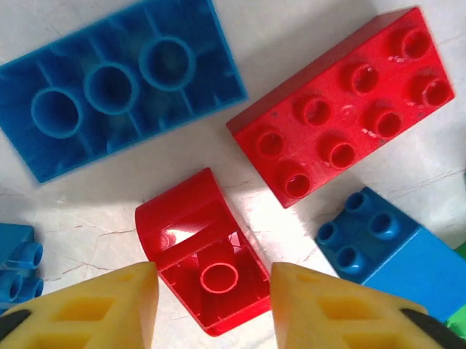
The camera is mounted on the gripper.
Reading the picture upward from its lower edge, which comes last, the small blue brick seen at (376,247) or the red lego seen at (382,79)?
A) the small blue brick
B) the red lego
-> B) the red lego
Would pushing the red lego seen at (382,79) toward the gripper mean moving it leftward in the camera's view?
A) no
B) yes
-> B) yes
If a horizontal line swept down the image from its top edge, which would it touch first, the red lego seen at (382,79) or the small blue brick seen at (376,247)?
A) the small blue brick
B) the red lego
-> B) the red lego
